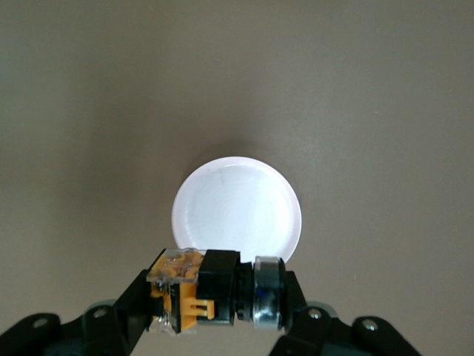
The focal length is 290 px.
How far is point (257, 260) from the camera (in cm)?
14.5
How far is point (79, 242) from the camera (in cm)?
45.0
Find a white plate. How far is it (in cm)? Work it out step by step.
Location: (235, 204)
Opposite edges: (177, 194), (300, 221)
Span in pixels = sqrt((300 - 177)**2 + (221 - 194)**2) = 126 px
Real span ~ 18.1 cm
Depth = focal length * real span / span in pixels = 290 * 18.1 / 126 = 41.7 cm
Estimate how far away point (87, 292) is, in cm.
45.9
